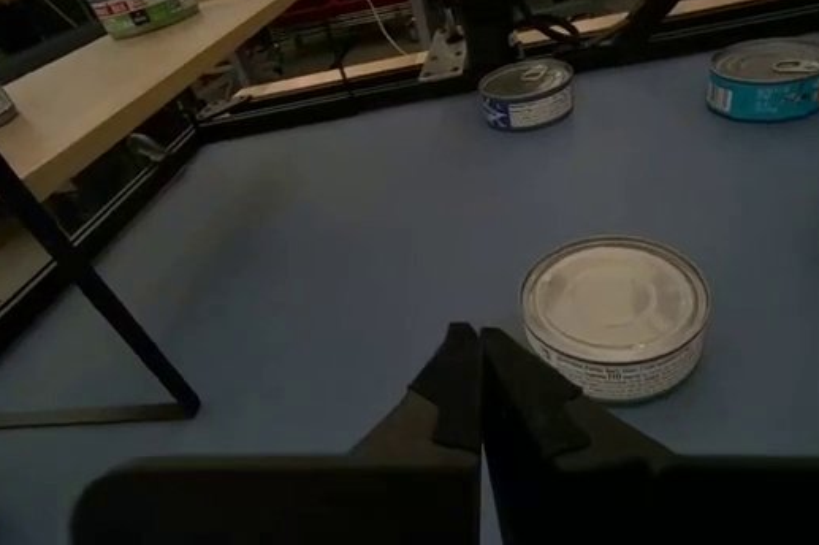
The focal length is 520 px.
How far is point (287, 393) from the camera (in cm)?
28.2
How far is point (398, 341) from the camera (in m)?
0.294
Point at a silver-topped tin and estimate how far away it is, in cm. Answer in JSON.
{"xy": [615, 314], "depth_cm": 23.2}
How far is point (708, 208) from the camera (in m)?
0.322
